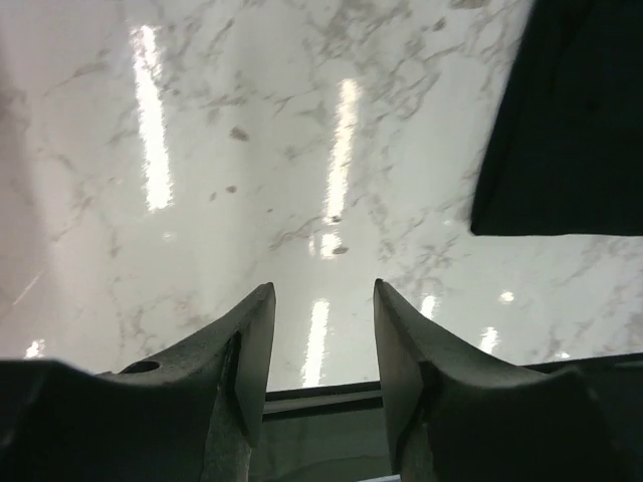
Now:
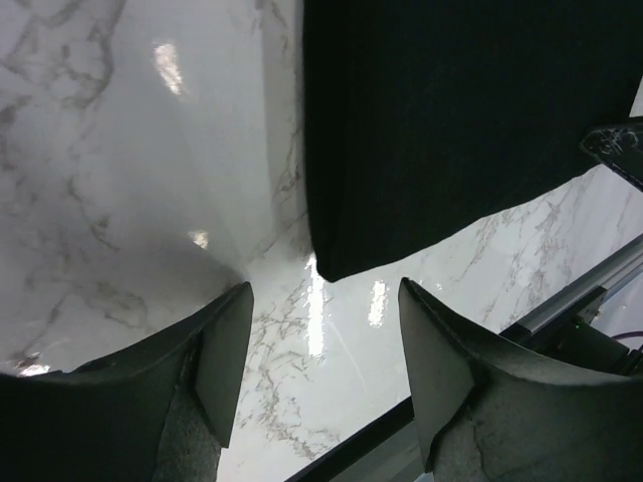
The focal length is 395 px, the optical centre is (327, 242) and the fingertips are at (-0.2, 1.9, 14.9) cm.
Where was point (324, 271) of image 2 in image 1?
[473, 230]
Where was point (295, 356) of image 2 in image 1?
[437, 283]
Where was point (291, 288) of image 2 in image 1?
[451, 237]
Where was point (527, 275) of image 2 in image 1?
[628, 313]
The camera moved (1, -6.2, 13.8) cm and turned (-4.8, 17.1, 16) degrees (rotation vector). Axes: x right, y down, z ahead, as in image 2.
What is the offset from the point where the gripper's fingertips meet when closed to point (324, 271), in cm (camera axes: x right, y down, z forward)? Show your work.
Match in image 1: (473, 230)
Lens distortion: small
Corrected for the turn = (473, 230) rotated by (4.8, -17.1, -16) degrees = (338, 177)
Parallax in y = 177 - 271 = -94 px
Pixels from centre = 177 - 242 = -65 px
Depth = (focal length · move down - pixels from centre · move ahead) / parallax = (395 · (-6.2) - (-65) · 13.8) / (-94) = (-2449 - (-897)) / (-94) = -1552 / (-94) = 16.5 cm
Right of the camera = (x - centre x) · depth / focal length = (324 - 327) · 16.5 / 395 = -0.1 cm
Down from the camera = (y - centre y) · depth / focal length = (271 - 242) · 16.5 / 395 = 1.2 cm
Offset = (right, down, depth) - fingertips = (-0.1, 1.2, 16.5) - (-0.2, 1.9, 14.9) = (0.1, -0.7, 1.6) cm
Would closing now pinch that exact spot? maybe
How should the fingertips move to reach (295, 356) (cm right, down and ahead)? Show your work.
Match in image 1: (437, 283)
Lens distortion: small
Corrected for the turn = (437, 283) rotated by (4.8, -17.1, -16) degrees = (320, 234)
Parallax in y = 234 - 356 = -122 px
Pixels from centre = 234 - 242 = -8 px
Depth = (focal length · move down - pixels from centre · move ahead) / parallax = (395 · (-6.2) - (-8) · 13.8) / (-122) = (-2449 - (-110.4)) / (-122) = -2338.6 / (-122) = 19.2 cm
Right of the camera = (x - centre x) · depth / focal length = (295 - 327) · 19.2 / 395 = -1.6 cm
Down from the camera = (y - centre y) · depth / focal length = (356 - 242) · 19.2 / 395 = 5.5 cm
Offset = (right, down, depth) - fingertips = (-1.6, 5.5, 19.2) - (-0.2, 1.9, 14.9) = (-1.4, 3.6, 4.3) cm
Would closing now pinch that exact spot? no
